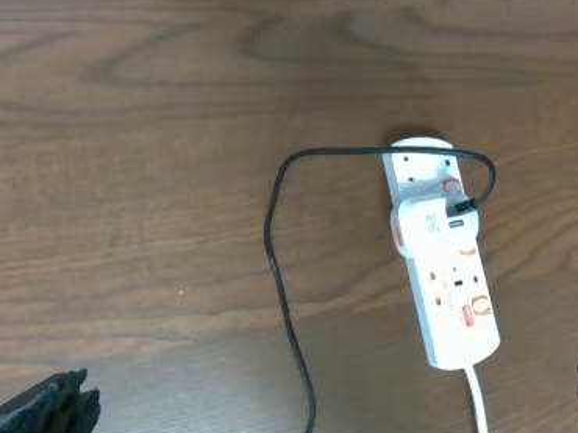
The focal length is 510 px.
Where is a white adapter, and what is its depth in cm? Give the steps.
Location: (435, 238)
Edge pixels: (423, 153), (460, 367)
Size in pixels = √((460 - 423)² + (367 - 153)²) = 217 px
Physical size ≈ 19.2 cm
Depth = focal length · physical size / size in pixels = 510 · 19.2 / 217 = 45.1 cm
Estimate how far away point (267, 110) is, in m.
0.474
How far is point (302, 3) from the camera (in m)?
0.499
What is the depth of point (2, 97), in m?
0.434
